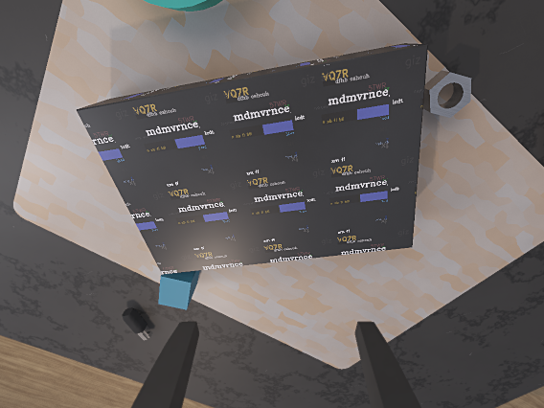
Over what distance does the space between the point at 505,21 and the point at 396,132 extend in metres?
0.099

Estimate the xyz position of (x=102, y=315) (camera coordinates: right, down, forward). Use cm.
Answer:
(-20.2, 13.4, 34.7)

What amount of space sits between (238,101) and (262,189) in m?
0.060

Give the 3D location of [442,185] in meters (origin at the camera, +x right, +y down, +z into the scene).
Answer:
(0.142, -0.015, 0.233)

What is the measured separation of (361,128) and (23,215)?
1.020 feet

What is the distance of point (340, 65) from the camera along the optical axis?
0.526ft

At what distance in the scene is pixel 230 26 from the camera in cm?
19.1

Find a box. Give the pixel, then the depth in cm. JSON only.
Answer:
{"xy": [271, 160], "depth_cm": 19.1}

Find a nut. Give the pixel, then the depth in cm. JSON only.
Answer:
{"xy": [457, 96], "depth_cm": 19.3}

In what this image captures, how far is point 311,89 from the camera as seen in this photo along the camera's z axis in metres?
0.168

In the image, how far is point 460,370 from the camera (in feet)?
1.173

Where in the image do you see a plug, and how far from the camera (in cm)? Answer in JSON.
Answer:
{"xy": [137, 323], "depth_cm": 33.1}

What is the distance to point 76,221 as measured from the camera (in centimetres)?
27.8

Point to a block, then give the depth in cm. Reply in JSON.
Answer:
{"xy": [177, 288], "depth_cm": 26.4}

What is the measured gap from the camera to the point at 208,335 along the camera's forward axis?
1.161 ft

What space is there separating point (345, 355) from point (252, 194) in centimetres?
27.3

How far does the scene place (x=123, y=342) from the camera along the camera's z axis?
1.219ft

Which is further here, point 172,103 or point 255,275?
point 255,275

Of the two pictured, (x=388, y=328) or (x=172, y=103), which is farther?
(x=388, y=328)

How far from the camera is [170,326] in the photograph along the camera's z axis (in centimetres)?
34.9
